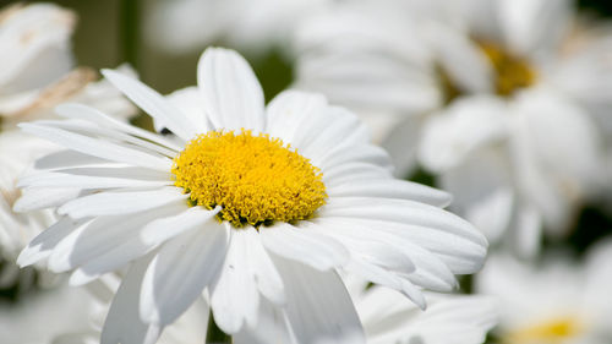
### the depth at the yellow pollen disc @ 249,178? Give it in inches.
Roughly 8.4 inches from the viewpoint.

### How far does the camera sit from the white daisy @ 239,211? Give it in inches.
It's roughly 8.2 inches from the lens.

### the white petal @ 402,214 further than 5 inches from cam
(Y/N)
Y

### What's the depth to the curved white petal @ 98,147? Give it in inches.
The depth is 8.0 inches.

